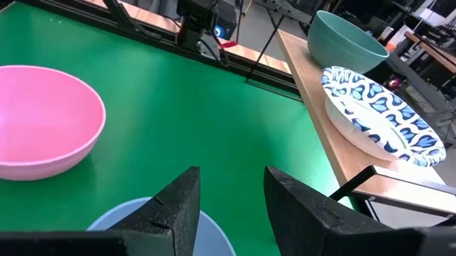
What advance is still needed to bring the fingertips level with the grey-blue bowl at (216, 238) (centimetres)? 10.8 centimeters
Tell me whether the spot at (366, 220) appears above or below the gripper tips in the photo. below
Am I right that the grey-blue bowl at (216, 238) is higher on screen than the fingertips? no
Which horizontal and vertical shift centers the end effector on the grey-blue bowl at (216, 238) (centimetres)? left by 1.0 centimeters and down by 13.0 centimeters
